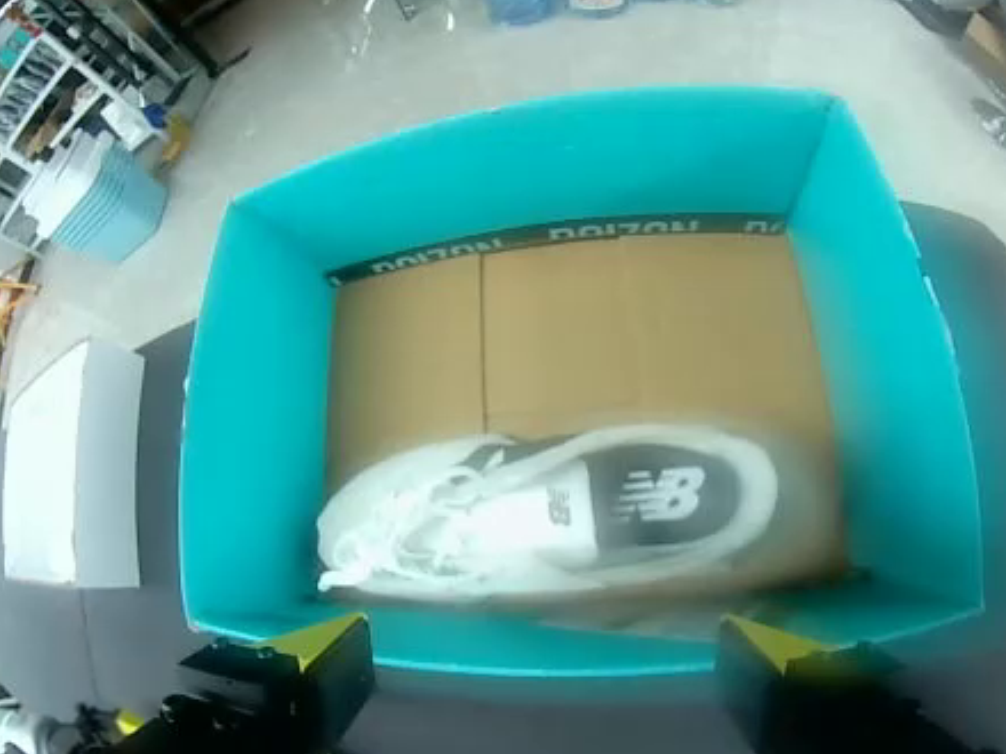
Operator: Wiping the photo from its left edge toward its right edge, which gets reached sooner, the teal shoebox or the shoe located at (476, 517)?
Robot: The shoe.
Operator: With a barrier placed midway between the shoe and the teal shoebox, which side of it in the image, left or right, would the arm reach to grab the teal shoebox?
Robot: Right.
